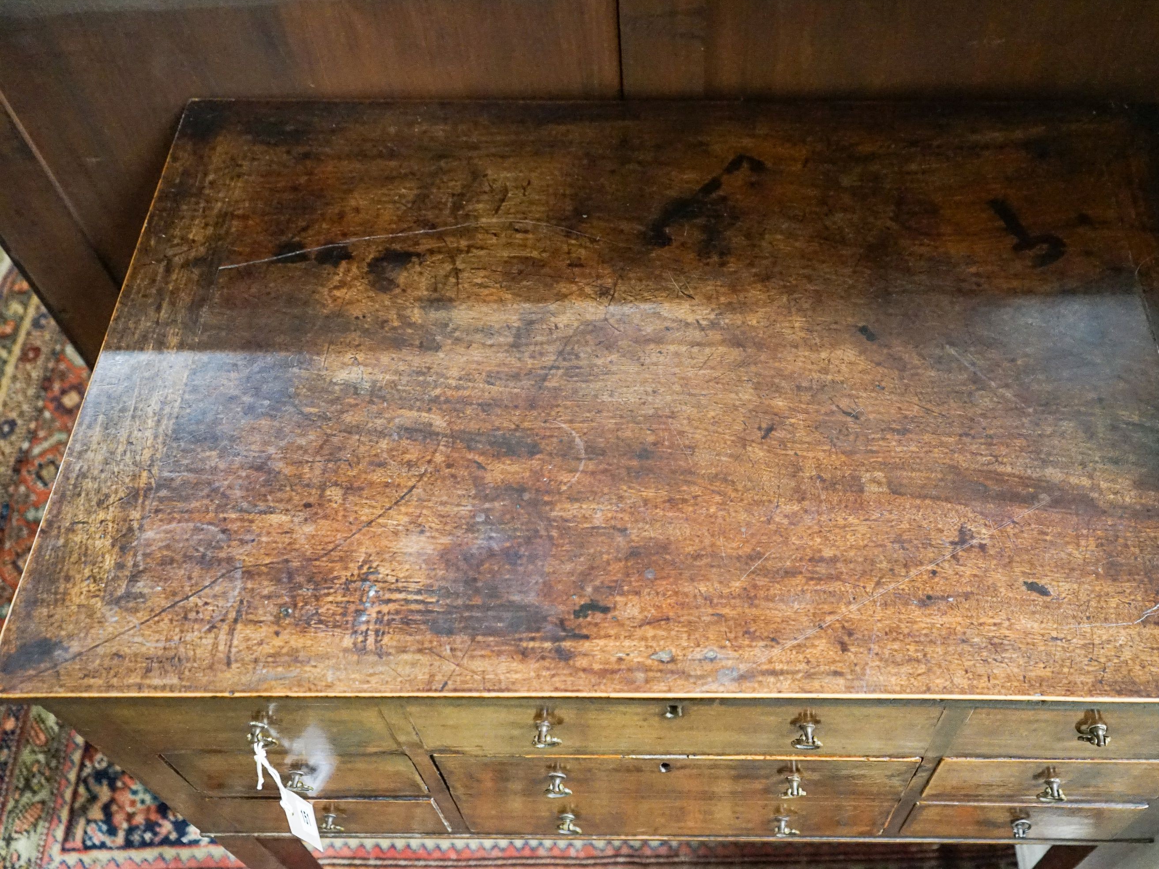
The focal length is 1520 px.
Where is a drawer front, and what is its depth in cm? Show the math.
Location: (674, 726)
Edges: (416, 726), (932, 726)
Apparent size = 932 - 416 = 516 px
Real size ≈ 36.0 cm
Distance = focal length × real size / apparent size = 1520 × 36.0 / 516 = 106.0 cm
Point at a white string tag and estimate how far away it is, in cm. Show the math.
Location: (289, 802)
Edges: (253, 743), (321, 849)
Apparent size = √((321 - 253)² + (849 - 743)²) = 126 px
Real size ≈ 9.5 cm
Distance = focal length × real size / apparent size = 1520 × 9.5 / 126 = 114.6 cm
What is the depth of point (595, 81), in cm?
125.1
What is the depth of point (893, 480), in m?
1.05
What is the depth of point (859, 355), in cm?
110.7
